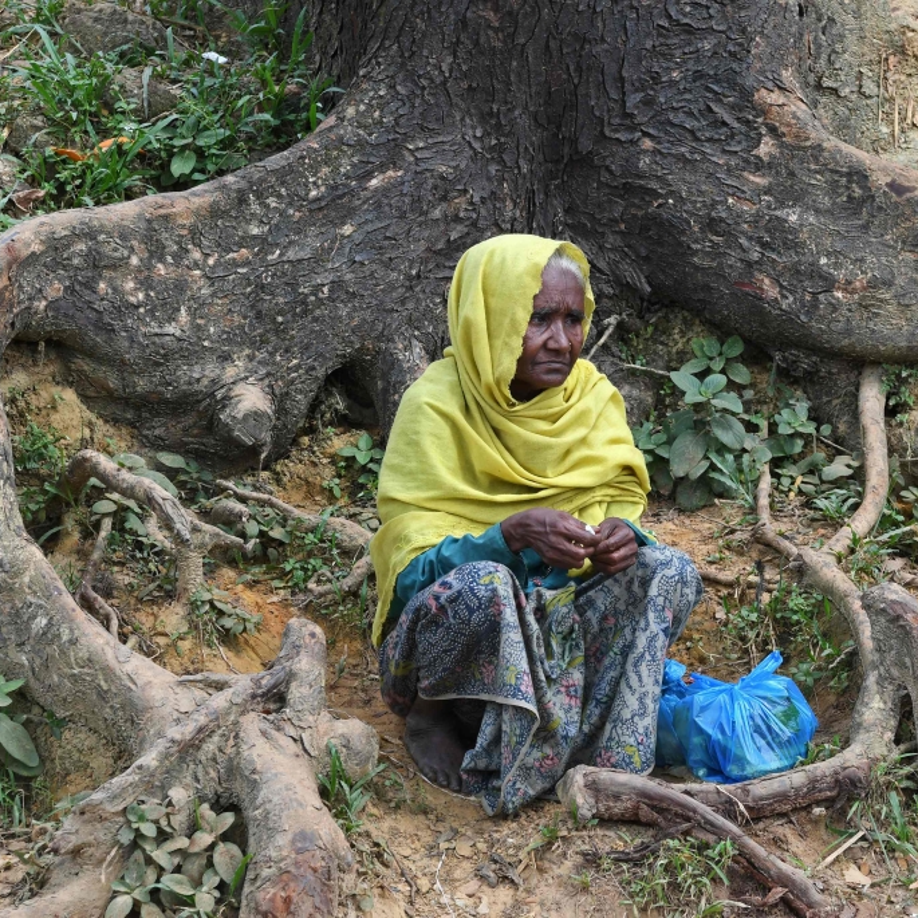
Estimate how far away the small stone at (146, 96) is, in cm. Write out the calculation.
Opposite edges: (126, 67), (162, 113)
True span ≈ 25.2 cm
Span in pixels = √((162 − 126)² + (113 − 67)²) = 58 px
Focal length ≈ 1380 px
Distance from the camera = focal length × true span / span in pixels = 1380 × 25.2 / 58 = 599.6 cm
